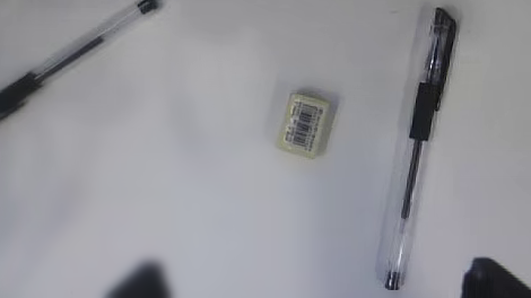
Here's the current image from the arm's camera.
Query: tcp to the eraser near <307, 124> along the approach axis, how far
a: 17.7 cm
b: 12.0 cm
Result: a
